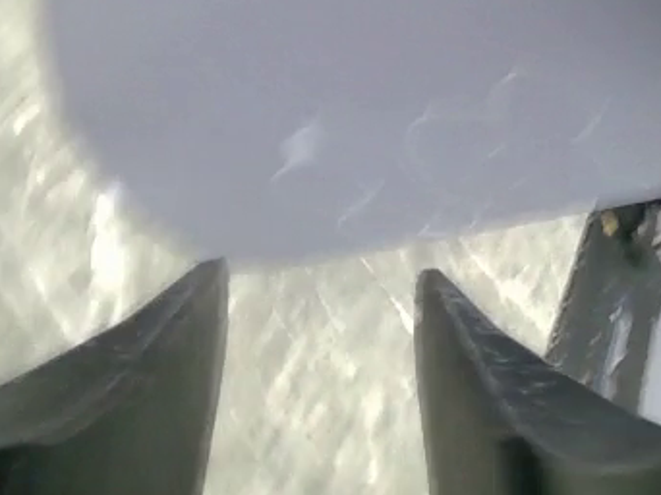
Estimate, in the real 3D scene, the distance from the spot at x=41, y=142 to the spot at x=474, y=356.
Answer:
23.7 centimeters
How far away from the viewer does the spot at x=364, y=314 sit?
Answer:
39.4 centimeters
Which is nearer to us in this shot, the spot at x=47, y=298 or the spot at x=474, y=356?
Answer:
the spot at x=474, y=356
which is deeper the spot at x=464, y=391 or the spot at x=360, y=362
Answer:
the spot at x=360, y=362
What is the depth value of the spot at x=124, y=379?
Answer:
9.1 centimeters
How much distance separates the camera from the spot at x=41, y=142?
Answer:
29.0 centimeters
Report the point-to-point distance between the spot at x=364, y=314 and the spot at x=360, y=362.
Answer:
2.5 centimeters
